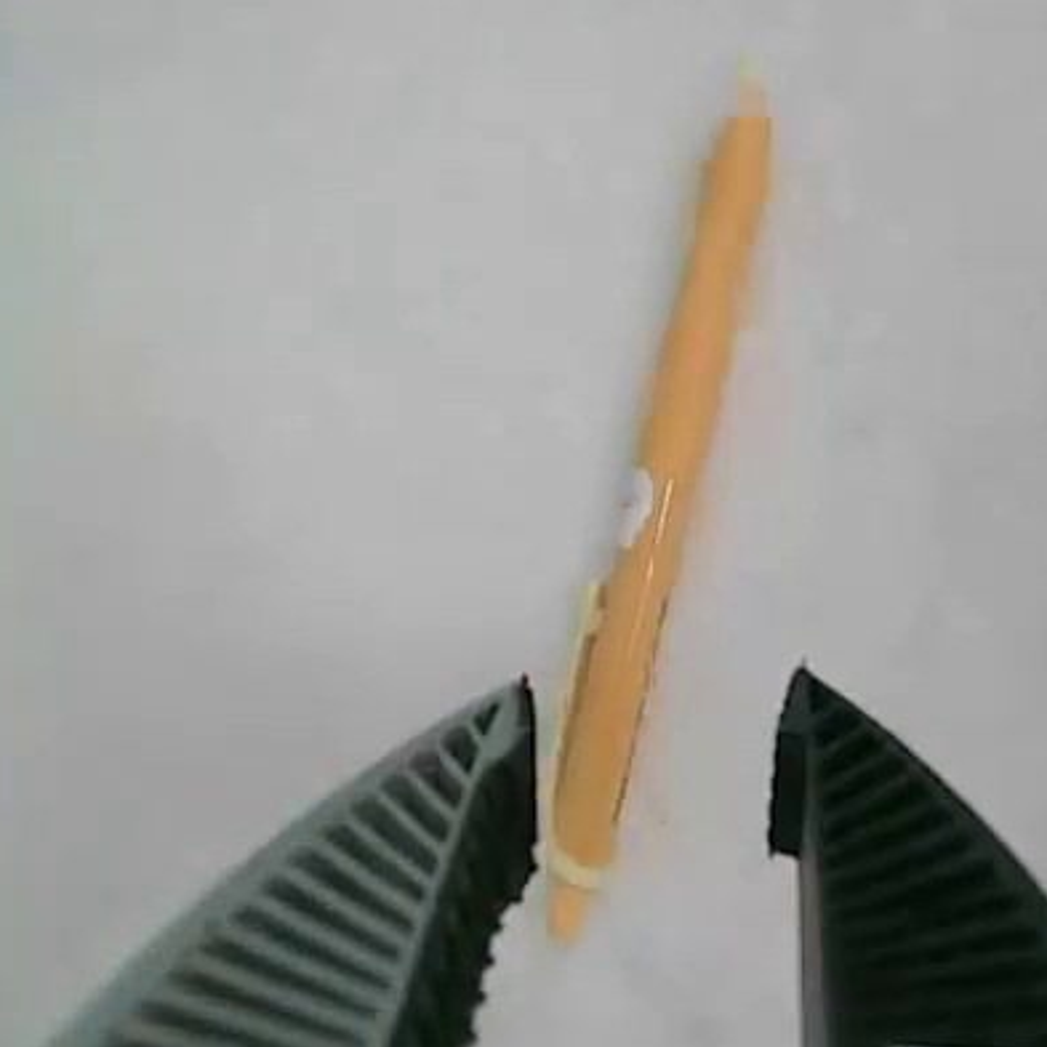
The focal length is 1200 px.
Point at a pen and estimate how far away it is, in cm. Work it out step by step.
Pixel: (678, 422)
Edges: (552, 929), (757, 82)
Apparent size = √((757 - 552)² + (929 - 82)²) = 871 px
Actual size ≈ 15.0 cm
Depth = focal length · actual size / apparent size = 1200 · 15.0 / 871 = 20.7 cm
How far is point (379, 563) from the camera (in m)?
0.22
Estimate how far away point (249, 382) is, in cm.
23.2
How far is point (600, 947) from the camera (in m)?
0.20
